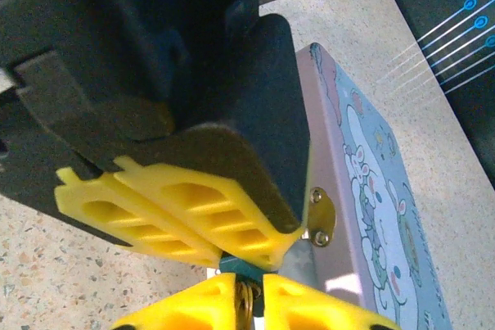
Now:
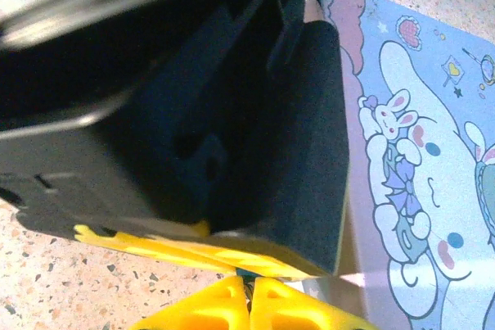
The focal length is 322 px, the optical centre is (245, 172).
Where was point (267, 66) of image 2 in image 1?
moved
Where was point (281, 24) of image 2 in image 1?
moved
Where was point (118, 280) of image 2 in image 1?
out of view
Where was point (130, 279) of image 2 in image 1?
out of view
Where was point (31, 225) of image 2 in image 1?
moved
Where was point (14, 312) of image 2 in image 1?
out of view
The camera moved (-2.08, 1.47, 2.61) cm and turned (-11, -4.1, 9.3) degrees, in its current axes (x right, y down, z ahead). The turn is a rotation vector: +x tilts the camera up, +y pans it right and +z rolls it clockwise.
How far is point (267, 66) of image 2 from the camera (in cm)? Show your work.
Same point in image 1: it moved, so can't triangulate
Estimated depth ≈ 5.3 cm
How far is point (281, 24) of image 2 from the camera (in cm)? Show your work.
Same point in image 1: it moved, so can't triangulate
Estimated depth ≈ 5.8 cm
